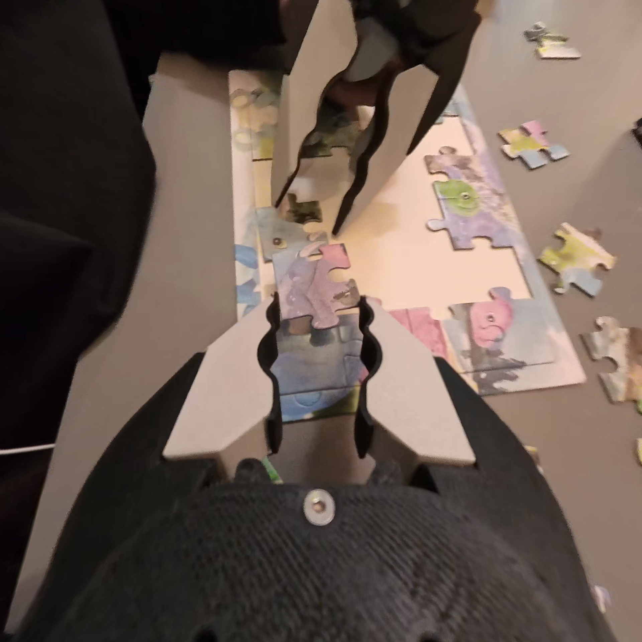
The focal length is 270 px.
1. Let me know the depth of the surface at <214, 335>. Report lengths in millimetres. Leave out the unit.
166
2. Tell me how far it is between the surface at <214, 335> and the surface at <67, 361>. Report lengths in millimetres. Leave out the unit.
77
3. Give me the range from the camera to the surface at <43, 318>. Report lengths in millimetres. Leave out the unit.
137
